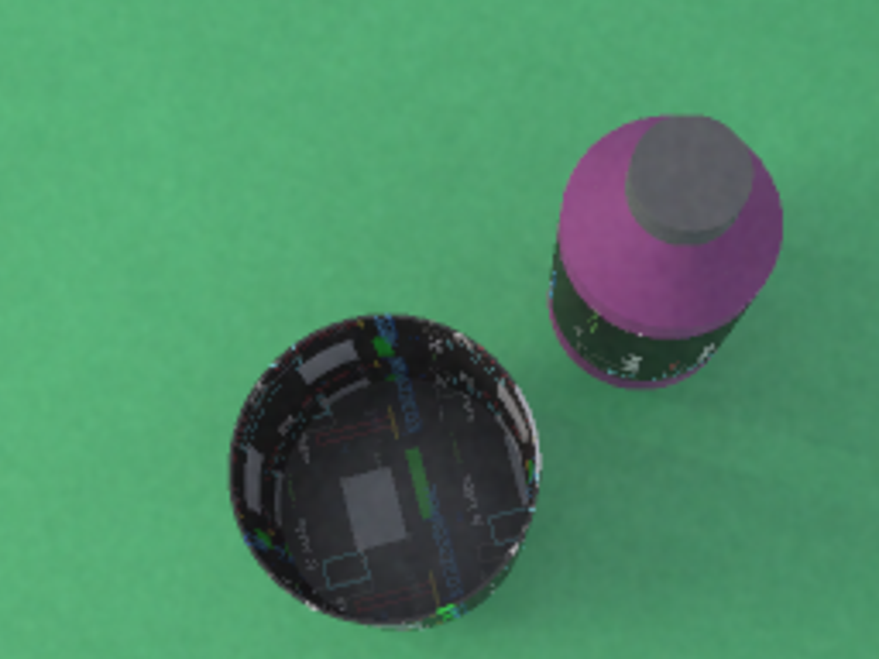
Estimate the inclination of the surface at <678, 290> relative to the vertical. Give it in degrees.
34
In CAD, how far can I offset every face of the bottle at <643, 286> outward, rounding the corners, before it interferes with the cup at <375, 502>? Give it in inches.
1.2
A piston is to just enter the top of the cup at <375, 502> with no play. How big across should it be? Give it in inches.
3.1
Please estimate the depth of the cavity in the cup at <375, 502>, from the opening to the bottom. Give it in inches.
3.3
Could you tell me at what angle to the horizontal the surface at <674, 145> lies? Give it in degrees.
0
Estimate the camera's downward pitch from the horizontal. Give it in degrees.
77
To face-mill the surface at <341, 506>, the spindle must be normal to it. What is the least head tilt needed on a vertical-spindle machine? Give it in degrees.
0
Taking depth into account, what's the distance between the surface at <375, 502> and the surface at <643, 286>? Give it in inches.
5.1
